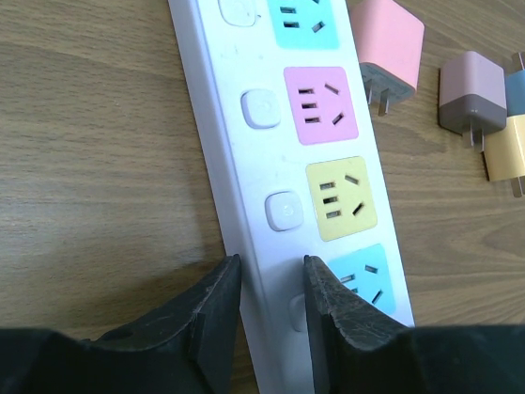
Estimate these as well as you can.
<question>If the yellow plug at (514, 150) and the white power strip at (274, 116) swapped places, would the yellow plug at (514, 150) look bigger to the camera afterward?</question>
<answer>yes</answer>
<question>If you edit the photo so the pink plug at (389, 34) and the white power strip at (274, 116) trade places, would the white power strip at (274, 116) then be on the right or left of the pink plug at (389, 34)?</question>
<answer>right</answer>
<question>Assuming x increases rightward, does the pink plug at (389, 34) have a larger x-coordinate than the image's centre pixel?</question>
<answer>yes</answer>
<question>In the camera's view, shifting the gripper which way, left or right, would narrow the sideways gap to the yellow plug at (514, 150)?</question>
<answer>right</answer>
<question>If the yellow plug at (514, 150) slid sideways at a constant speed, which way, right or left, would get it out of the photo later?</question>
<answer>left</answer>
<question>Which of the pink plug at (389, 34) or the white power strip at (274, 116) has the larger y coordinate if y increases downward in the image?</question>
<answer>the white power strip</answer>
